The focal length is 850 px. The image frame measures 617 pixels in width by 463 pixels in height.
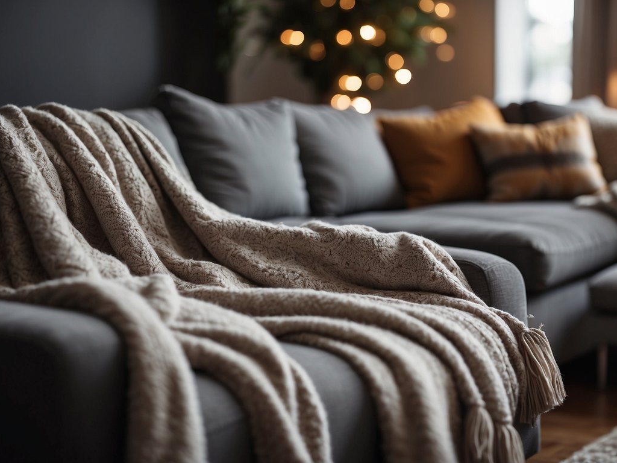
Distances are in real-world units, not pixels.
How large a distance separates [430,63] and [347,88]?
804 millimetres

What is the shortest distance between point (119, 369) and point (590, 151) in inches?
104

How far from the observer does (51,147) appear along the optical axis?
1.66 metres

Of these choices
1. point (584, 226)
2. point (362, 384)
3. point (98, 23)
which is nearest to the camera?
point (362, 384)

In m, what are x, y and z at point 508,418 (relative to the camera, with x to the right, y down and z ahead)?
(0.32, 0.30, 1.34)

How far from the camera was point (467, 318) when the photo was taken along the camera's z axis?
1.45 metres

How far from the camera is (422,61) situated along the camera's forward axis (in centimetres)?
503

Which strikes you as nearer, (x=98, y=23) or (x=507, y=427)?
(x=507, y=427)

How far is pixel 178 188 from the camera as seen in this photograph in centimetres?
177

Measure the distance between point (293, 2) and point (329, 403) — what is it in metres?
3.92

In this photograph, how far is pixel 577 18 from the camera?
4.52 m

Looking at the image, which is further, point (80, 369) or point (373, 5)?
point (373, 5)

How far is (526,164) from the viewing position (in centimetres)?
319

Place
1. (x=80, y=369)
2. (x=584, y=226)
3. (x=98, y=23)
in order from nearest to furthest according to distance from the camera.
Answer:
(x=80, y=369) → (x=584, y=226) → (x=98, y=23)

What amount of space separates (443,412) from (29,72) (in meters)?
3.22

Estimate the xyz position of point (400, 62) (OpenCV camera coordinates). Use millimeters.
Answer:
(520, -953, 4785)

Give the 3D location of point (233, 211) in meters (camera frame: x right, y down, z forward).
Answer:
(-0.21, -0.06, 2.38)

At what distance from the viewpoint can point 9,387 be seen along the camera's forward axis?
108 cm

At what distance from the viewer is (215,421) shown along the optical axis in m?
1.07

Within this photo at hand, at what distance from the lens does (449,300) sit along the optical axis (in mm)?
1511

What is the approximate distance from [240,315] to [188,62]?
3762mm

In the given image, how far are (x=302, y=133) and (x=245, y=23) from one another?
1964 mm

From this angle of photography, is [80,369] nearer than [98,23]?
Yes
